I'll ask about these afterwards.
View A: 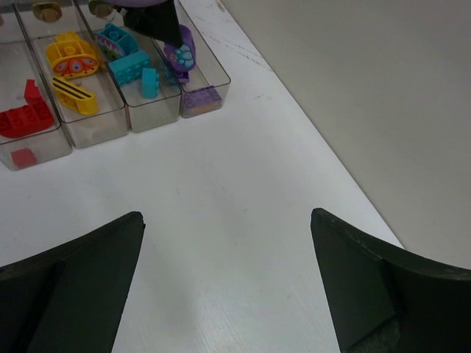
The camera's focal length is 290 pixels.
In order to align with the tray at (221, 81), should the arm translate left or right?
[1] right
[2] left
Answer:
2
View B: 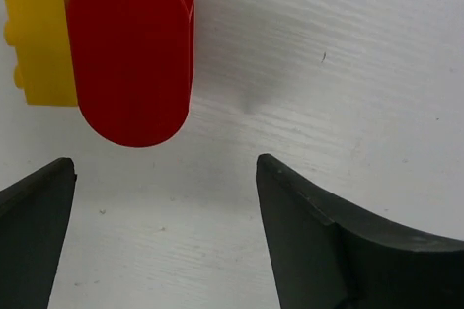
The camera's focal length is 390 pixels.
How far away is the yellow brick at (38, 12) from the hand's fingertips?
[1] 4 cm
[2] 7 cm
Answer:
2
